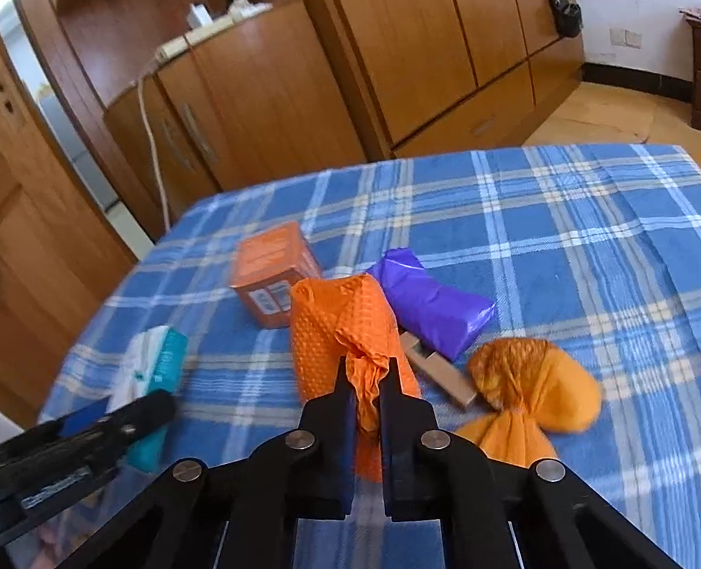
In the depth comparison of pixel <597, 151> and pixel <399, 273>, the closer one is pixel <399, 273>.
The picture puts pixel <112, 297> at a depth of 34.3 cm.
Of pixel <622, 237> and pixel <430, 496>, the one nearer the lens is pixel <430, 496>.
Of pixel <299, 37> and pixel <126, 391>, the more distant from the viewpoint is pixel <299, 37>.
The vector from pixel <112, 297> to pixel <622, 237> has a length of 46.4 cm.
